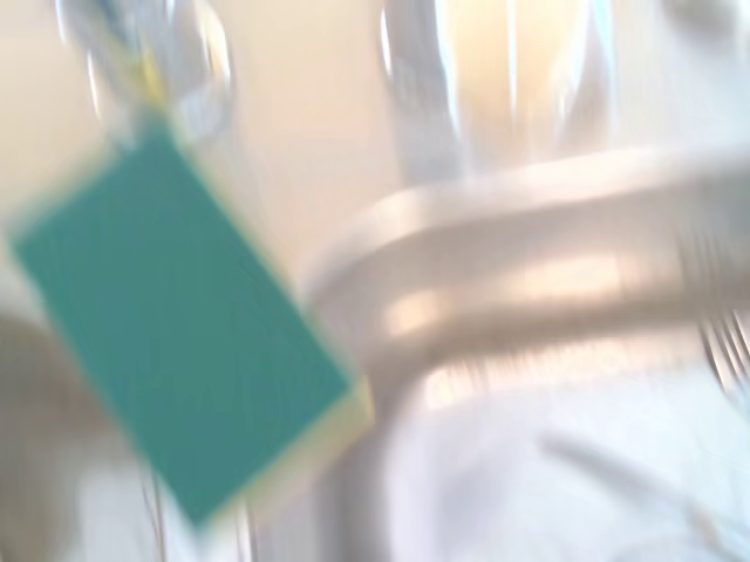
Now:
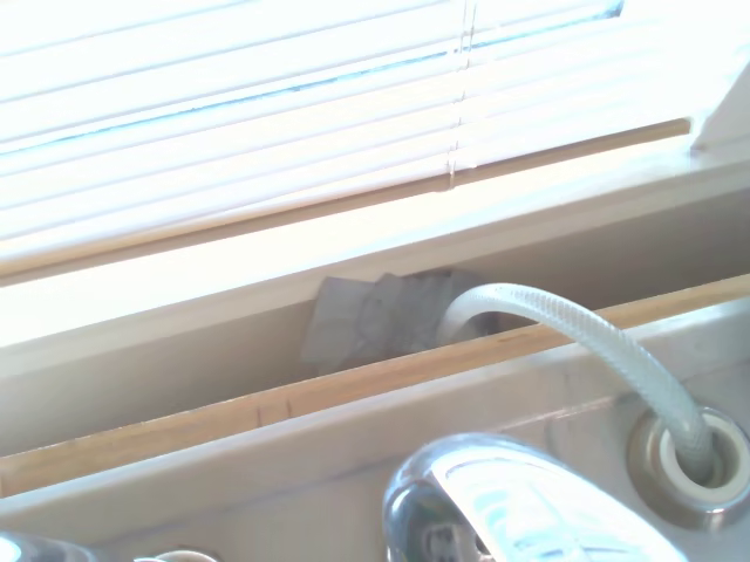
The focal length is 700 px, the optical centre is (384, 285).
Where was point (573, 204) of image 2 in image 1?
out of view
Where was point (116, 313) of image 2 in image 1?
out of view
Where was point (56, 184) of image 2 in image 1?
out of view
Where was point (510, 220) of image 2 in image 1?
out of view
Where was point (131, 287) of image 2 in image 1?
out of view
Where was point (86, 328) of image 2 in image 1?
out of view
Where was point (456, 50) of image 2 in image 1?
out of view
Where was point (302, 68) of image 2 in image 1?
out of view
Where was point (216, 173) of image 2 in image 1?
out of view
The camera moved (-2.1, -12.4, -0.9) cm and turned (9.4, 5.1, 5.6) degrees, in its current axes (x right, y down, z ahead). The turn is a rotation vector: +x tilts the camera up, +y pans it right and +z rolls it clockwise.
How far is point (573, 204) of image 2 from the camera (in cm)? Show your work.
In image 1: out of view, so can't triangulate
Estimated depth ~ 48.3 cm
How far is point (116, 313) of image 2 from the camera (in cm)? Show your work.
In image 1: out of view, so can't triangulate
Estimated depth ~ 43.9 cm
